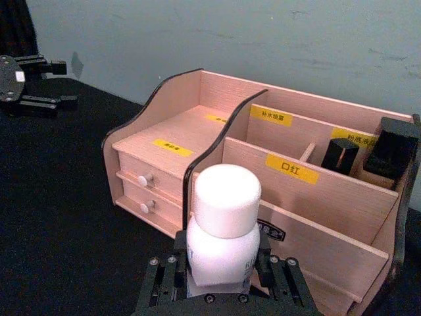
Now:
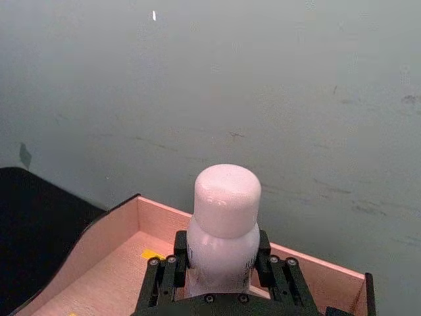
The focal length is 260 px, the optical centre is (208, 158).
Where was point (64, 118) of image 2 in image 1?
[120, 19]
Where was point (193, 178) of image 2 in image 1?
[249, 64]
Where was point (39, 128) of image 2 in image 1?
[93, 33]
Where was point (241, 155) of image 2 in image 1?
[300, 33]
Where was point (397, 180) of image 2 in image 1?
out of view
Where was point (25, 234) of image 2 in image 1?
[91, 120]
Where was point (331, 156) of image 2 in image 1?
[392, 22]
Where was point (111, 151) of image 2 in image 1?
[167, 48]
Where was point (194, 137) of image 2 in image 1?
[254, 21]
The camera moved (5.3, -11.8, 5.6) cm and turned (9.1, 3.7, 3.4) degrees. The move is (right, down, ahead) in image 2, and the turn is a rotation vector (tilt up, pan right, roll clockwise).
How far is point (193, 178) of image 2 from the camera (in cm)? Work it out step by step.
Match in image 1: (249, 64)
Lens distortion: small
With the camera's turn undone = (249, 64) rotated by (-9.1, -3.7, -3.4) degrees = (226, 107)
Shift in y = 107 − 178 = -71 px
Pixels from centre = 107 − 158 = -51 px
Depth = (focal length × move down − pixels from centre × move ahead) ÷ shift = (260 × (-11.8) − (-51) × 5.6) ÷ (-71) = (-3068 − (-285.6)) ÷ (-71) = -2782.4 ÷ (-71) = 39.2 cm
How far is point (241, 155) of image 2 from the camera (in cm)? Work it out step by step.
Match in image 1: (300, 33)
Lens distortion: small
With the camera's turn undone = (300, 33) rotated by (-9.1, -3.7, -3.4) degrees = (271, 78)
Shift in y = 78 − 155 = -77 px
Pixels from centre = 78 − 158 = -80 px
Depth = (focal length × move down − pixels from centre × move ahead) ÷ shift = (260 × (-11.8) − (-80) × 5.6) ÷ (-77) = (-3068 − (-448)) ÷ (-77) = -2620 ÷ (-77) = 34.0 cm
